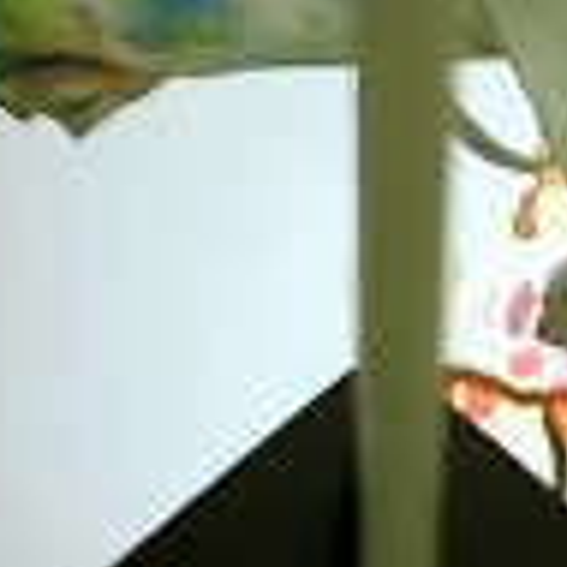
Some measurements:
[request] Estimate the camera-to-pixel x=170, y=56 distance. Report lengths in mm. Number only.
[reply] 465
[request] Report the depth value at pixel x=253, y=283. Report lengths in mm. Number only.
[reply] 480
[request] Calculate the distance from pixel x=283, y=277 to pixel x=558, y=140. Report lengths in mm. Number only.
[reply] 101
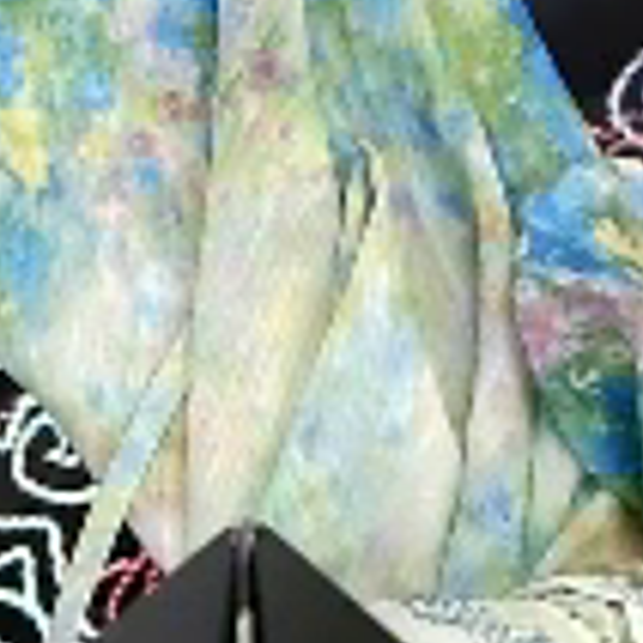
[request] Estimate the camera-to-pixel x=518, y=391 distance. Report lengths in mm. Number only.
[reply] 386
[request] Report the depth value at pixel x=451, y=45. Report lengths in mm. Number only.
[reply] 404
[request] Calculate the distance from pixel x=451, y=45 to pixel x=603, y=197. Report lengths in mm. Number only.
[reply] 58
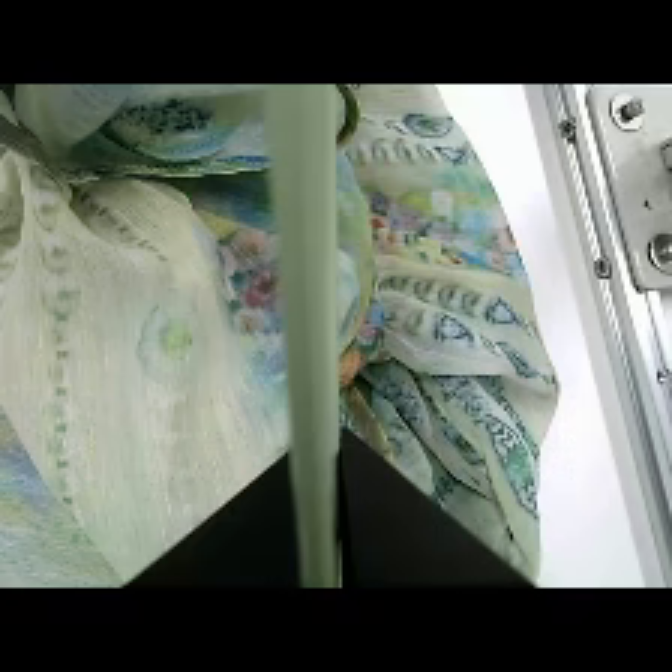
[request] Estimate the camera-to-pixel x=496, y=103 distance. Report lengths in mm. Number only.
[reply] 342
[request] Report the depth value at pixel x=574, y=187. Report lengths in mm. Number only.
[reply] 344
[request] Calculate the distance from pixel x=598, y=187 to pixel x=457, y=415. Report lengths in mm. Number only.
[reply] 144
